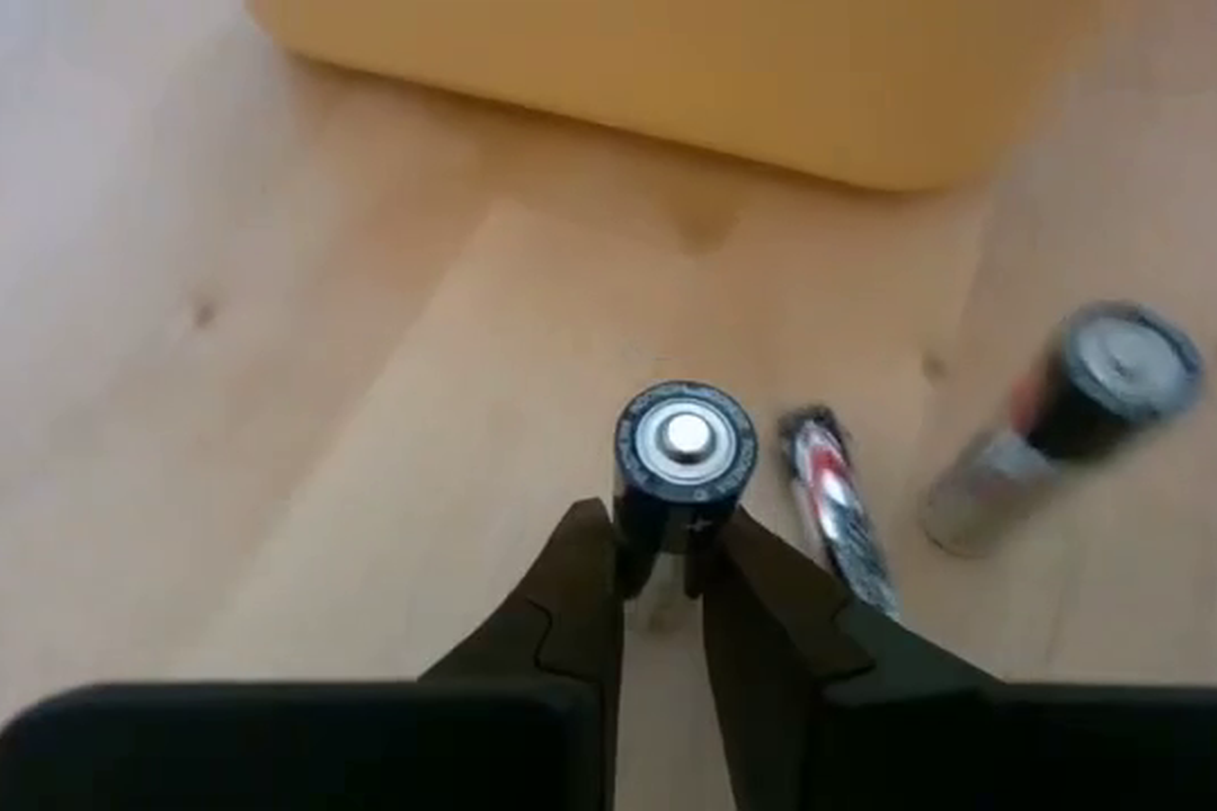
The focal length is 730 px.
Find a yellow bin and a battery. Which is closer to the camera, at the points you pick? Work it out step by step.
Yellow bin: at (875, 93), depth: about 11.7 cm
Battery: at (683, 442), depth: about 7.6 cm
Depths: 7.6 < 11.7
Answer: battery
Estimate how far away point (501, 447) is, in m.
0.126
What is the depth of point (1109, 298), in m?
0.137
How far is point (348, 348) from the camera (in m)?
0.138
